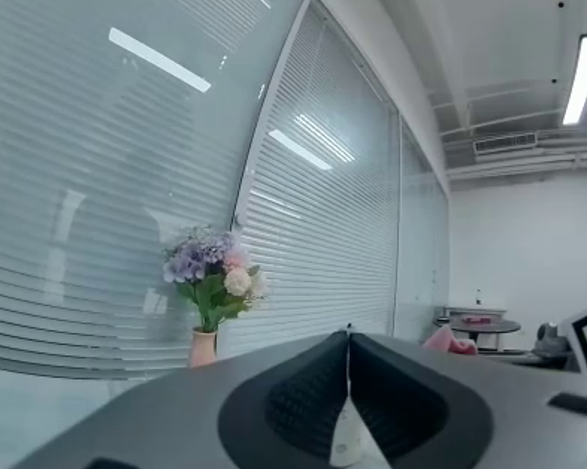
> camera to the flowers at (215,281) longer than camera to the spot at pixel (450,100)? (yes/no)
no
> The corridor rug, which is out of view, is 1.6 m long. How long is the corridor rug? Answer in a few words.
1.6 m
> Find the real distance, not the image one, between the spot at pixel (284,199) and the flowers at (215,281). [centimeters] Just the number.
40
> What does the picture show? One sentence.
A wide-angle view from a gripper over a grey surface shows a vase of flowers by glass partitions with blinds, with a round table and white wall in the background.
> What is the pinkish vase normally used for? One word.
Holding
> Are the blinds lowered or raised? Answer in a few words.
Lowered
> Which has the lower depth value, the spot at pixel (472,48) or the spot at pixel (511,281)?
spot at pixel (472,48)
